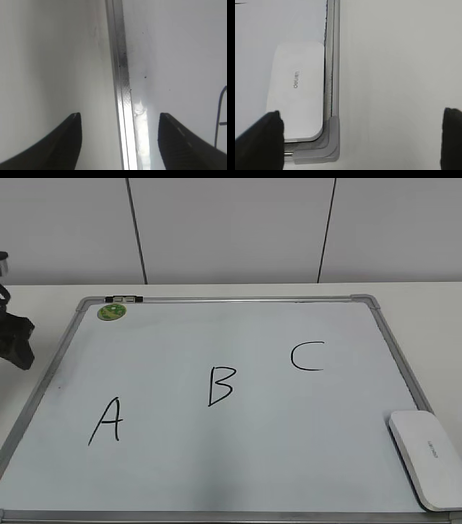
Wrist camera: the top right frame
Input: Do I correct left or right to get aligned with the eraser at pixel <296, 89>?
Output: left
Input: How far ahead of your fingertips is the eraser at pixel <296, 89>, counting only the way the gripper faces? I need it in centimeters.
Output: 21.8
